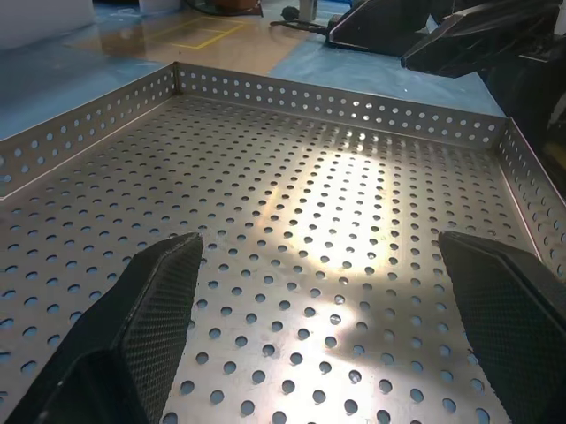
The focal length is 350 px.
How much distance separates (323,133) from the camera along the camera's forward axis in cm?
39.0

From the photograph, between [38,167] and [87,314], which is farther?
[38,167]

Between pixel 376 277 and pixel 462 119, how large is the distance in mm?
257

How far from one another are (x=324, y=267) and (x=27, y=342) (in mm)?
166

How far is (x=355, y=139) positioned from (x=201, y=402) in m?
0.31

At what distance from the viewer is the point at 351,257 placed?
0.23 metres

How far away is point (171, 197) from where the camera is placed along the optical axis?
0.28m

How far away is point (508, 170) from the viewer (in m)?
0.34

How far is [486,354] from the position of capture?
3.04 inches

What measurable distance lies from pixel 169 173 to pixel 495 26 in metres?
0.25

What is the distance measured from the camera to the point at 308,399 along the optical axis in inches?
6.22

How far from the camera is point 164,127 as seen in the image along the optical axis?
378mm

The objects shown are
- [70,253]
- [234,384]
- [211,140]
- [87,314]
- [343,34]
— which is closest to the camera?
[87,314]

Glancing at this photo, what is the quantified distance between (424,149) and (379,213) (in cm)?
13.9

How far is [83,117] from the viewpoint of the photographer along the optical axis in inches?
12.63

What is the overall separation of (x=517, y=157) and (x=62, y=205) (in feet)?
1.32

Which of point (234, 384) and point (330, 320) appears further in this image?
point (330, 320)

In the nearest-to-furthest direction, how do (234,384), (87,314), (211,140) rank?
(87,314), (234,384), (211,140)

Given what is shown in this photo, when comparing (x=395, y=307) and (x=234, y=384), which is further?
(x=395, y=307)

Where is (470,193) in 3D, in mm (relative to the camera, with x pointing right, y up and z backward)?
(170, 22, -309)

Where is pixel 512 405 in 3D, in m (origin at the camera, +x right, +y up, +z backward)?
(0.047, -0.038, -0.069)

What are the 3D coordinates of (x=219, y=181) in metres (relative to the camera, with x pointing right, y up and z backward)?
(-0.053, 0.031, -0.303)

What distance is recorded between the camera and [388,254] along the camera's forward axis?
0.24 meters
